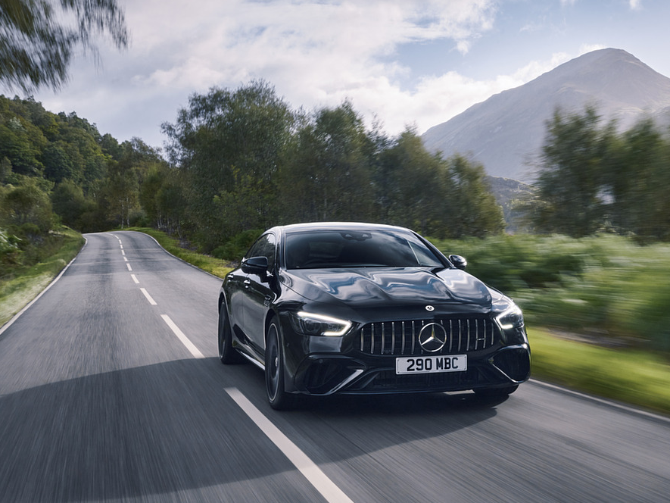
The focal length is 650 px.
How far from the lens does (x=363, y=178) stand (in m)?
40.0

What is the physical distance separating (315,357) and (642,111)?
27880mm

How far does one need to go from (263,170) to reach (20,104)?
1363 inches

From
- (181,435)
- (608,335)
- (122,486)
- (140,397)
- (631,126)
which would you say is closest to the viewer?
(122,486)

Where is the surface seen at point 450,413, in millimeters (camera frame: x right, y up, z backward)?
(930, -1304, -5236)

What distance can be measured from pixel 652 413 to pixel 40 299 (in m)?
16.0

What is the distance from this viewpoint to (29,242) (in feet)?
175

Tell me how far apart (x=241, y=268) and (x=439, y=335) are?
108 inches

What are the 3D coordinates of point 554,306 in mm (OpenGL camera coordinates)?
(3516, -878, -10435)

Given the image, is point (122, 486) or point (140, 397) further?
point (140, 397)

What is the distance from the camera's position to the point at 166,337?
394 inches

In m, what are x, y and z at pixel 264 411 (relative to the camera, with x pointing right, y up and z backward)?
(-0.59, -1.33, -5.41)

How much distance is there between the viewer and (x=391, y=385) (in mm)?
4850

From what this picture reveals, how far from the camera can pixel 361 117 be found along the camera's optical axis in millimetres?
40553

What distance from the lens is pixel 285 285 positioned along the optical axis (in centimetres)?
581

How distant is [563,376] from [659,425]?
71.1 inches

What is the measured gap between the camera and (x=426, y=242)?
6773 millimetres

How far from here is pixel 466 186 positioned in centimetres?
4137

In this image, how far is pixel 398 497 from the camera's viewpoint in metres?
3.52

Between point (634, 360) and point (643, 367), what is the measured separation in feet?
1.36

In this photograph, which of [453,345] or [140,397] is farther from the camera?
[140,397]

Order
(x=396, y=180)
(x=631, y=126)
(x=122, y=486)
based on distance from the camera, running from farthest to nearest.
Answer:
(x=396, y=180) > (x=631, y=126) > (x=122, y=486)

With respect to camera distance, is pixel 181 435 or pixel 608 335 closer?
pixel 181 435
